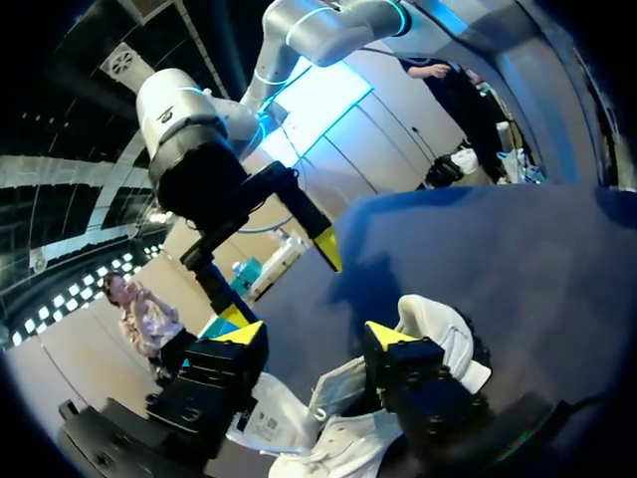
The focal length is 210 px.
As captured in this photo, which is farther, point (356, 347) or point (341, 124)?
point (341, 124)

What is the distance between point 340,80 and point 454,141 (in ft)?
5.970

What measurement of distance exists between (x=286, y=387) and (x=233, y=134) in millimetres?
329

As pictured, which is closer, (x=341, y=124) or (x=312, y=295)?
(x=312, y=295)

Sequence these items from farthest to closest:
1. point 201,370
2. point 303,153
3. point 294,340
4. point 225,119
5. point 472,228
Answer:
point 303,153, point 294,340, point 472,228, point 225,119, point 201,370

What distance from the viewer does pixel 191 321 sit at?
6.926ft

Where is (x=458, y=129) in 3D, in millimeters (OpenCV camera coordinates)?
(1872, -1507, 2012)

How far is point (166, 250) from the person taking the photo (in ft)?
7.684

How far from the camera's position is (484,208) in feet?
0.937

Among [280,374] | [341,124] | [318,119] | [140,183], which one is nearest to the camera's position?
[280,374]

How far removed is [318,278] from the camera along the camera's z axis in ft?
2.136

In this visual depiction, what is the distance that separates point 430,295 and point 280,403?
0.809 feet

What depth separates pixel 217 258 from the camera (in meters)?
2.374

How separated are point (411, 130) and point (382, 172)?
0.671m

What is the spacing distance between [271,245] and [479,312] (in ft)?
7.437

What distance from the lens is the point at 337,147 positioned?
2004 millimetres

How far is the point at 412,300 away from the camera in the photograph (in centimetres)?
14.0

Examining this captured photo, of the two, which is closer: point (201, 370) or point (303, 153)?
point (201, 370)

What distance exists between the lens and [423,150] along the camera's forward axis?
208.5cm

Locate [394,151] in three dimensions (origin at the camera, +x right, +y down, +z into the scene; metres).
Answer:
(0.856, -1.011, 2.047)

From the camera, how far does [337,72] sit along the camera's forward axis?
1155mm

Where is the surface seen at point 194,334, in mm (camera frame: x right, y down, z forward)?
(-1441, 1064, 2023)

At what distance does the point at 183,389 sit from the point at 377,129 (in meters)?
2.410
